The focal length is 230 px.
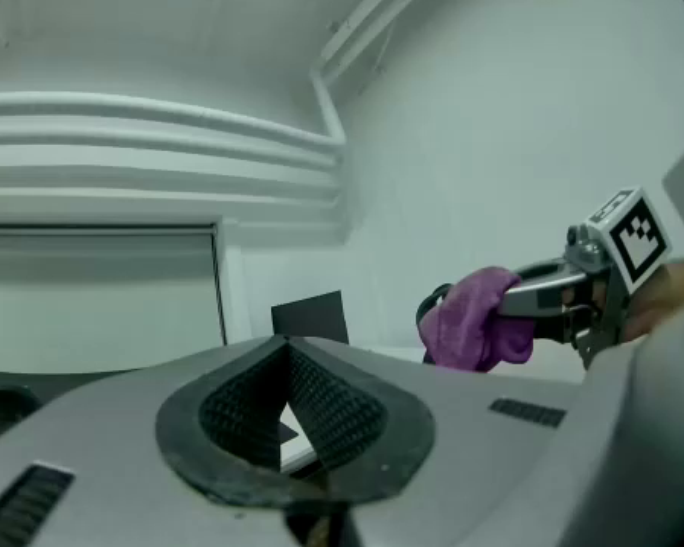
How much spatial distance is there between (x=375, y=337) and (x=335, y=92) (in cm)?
225.5

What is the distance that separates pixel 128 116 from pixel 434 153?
5.655ft

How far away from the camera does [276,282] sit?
1448 mm

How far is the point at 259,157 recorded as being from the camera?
1.09m

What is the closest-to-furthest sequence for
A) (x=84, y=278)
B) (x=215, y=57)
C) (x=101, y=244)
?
(x=84, y=278) < (x=101, y=244) < (x=215, y=57)

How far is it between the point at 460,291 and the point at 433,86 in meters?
1.74

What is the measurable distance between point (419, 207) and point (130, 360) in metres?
2.02

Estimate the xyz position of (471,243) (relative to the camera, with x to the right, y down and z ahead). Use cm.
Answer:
(78.7, -15.7, 135.3)

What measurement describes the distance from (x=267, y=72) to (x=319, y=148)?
1.42 meters

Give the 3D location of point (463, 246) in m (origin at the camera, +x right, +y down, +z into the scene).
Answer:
(0.753, -0.145, 1.389)

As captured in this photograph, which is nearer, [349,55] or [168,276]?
[168,276]

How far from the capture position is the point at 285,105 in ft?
5.50

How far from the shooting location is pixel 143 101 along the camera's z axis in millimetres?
490

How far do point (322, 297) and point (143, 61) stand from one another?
2.17m

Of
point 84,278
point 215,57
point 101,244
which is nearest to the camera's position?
point 84,278

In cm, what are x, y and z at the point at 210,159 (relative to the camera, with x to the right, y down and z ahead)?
(-77.6, -67.9, 111.0)

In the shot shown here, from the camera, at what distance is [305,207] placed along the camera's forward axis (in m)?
1.73

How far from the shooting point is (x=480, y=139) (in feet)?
3.93

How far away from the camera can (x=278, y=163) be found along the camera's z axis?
47.22 inches

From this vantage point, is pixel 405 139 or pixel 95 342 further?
pixel 405 139

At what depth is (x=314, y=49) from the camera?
5.055 ft

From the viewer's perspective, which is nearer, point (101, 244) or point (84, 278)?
point (84, 278)

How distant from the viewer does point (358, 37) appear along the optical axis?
1.25m
